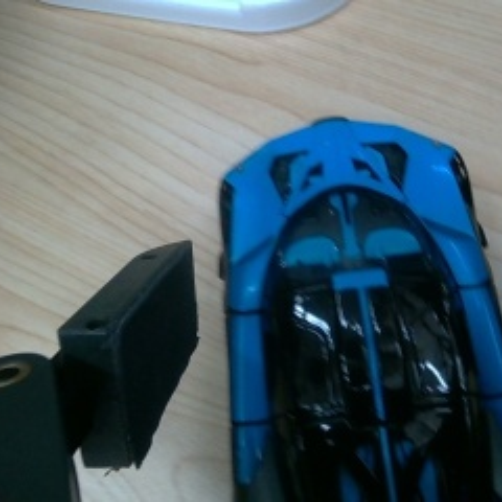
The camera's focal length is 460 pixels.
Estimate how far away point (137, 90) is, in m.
0.174
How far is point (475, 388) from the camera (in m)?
0.078
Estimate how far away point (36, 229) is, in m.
0.151
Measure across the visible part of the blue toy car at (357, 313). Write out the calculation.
Actual size ~ 5.0 cm
Endpoints: (229, 320), (496, 306)
Size in pixels = sqrt((496 - 229)**2 + (320 - 306)**2) = 267 px
